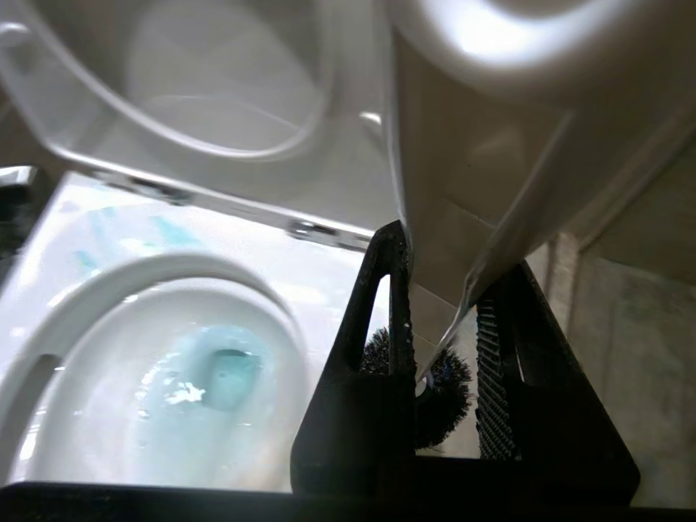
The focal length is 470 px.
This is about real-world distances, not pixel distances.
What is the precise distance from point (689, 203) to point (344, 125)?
0.637 m

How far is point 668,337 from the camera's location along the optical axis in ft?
2.767

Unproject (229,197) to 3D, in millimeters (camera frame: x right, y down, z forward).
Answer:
(-119, -65, 487)

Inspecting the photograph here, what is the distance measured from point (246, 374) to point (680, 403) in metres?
0.773

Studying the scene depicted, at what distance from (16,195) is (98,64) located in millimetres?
431

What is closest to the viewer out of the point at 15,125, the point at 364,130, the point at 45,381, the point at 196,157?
the point at 364,130

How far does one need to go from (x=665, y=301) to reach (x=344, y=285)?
752 millimetres

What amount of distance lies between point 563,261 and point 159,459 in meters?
0.762

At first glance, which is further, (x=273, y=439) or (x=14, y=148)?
(x=14, y=148)

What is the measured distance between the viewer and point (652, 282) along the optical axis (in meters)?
0.887

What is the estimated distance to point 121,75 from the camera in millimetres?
408

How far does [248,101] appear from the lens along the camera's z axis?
0.404m

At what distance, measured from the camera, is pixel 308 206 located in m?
0.463

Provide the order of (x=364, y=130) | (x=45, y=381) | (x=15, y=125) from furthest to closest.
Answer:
(x=15, y=125) → (x=45, y=381) → (x=364, y=130)

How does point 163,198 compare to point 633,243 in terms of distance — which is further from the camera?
point 633,243

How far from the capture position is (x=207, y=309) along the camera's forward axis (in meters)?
0.596

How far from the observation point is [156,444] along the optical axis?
57.8cm

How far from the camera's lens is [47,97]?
44.5 centimetres

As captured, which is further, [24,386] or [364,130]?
[24,386]

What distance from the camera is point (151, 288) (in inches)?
21.93

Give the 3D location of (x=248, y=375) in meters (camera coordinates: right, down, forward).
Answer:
(-0.135, 0.157, 0.655)

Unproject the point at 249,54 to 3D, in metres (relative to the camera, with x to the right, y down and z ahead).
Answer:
(-0.076, -0.163, 0.373)

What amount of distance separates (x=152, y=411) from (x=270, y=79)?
1.400ft
